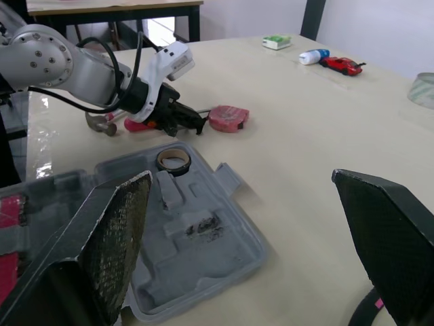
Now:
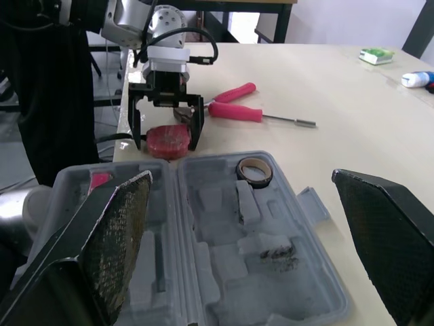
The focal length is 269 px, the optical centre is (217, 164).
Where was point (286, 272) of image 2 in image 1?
[212, 240]
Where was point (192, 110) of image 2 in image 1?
[107, 117]
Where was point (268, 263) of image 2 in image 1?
[195, 238]
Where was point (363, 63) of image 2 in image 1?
[267, 50]
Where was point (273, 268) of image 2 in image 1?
[200, 241]
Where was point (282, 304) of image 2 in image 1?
[211, 269]
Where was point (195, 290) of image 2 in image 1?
hidden
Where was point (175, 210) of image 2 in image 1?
hidden
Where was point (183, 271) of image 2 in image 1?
hidden
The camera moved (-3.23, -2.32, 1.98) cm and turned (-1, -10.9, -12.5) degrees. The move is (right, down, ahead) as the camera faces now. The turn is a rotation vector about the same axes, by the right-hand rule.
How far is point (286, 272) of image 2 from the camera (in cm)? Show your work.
Same point in image 1: (212, 240)
Lens distortion: small
Without the rotation = (212, 240) rotated by (1, 10.9, 12.5) degrees = (247, 238)
Disparity in x = 247 - 286 = -39 px
Pixels from centre = 247 - 217 = 30 px
Depth = (focal length * move right - pixels from centre * move ahead) / disparity = (269 * (-3.23) - 30 * 1.98) / (-39) = (-868.87 - 59.4) / (-39) = -928.27 / (-39) = 23.8 cm
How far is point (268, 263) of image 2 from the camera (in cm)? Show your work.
Same point in image 1: (195, 238)
Lens distortion: small
Without the rotation = (195, 238) rotated by (1, 10.9, 12.5) degrees = (231, 232)
Disparity in x = 231 - 268 = -37 px
Pixels from centre = 231 - 217 = 14 px
Depth = (focal length * move right - pixels from centre * move ahead) / disparity = (269 * (-3.23) - 14 * 1.98) / (-37) = (-868.87 - 27.72) / (-37) = -896.59 / (-37) = 24.2 cm
